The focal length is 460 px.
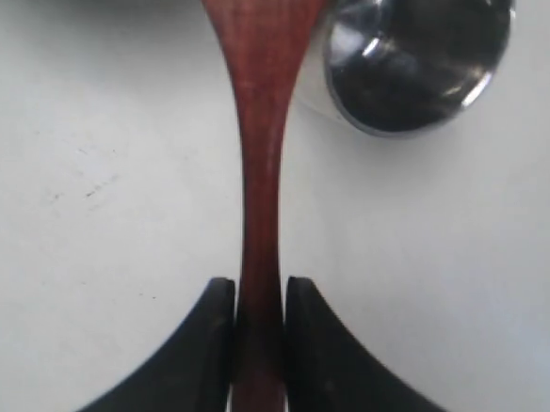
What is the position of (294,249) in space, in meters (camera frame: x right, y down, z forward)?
(0.011, 0.025, 0.268)

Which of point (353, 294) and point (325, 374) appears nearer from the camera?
point (325, 374)

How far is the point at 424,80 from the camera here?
16.6 centimetres

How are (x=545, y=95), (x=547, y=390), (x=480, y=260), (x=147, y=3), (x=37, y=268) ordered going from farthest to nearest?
(x=547, y=390) → (x=480, y=260) → (x=545, y=95) → (x=37, y=268) → (x=147, y=3)

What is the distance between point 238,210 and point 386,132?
0.107m

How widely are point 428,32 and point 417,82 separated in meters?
0.018

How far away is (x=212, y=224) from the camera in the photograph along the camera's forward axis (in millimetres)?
242

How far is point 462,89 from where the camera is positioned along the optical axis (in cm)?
16.0

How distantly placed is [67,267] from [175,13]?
0.432 feet

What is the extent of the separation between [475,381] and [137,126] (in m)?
0.339

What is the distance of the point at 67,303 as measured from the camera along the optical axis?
0.238 meters

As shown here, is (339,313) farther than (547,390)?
No

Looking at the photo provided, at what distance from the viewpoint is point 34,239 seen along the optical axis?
8.51 inches

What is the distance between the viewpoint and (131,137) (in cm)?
20.7

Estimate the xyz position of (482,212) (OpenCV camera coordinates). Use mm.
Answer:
(131, 4, 299)

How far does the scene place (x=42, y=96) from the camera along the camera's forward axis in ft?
0.614

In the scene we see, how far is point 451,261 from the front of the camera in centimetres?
31.3

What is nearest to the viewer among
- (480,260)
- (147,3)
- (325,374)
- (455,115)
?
(325,374)

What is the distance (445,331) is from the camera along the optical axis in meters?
0.346

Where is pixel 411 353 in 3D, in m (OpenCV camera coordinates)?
(0.098, 0.106, 0.346)

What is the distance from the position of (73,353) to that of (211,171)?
0.127 meters

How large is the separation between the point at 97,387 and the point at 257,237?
220mm
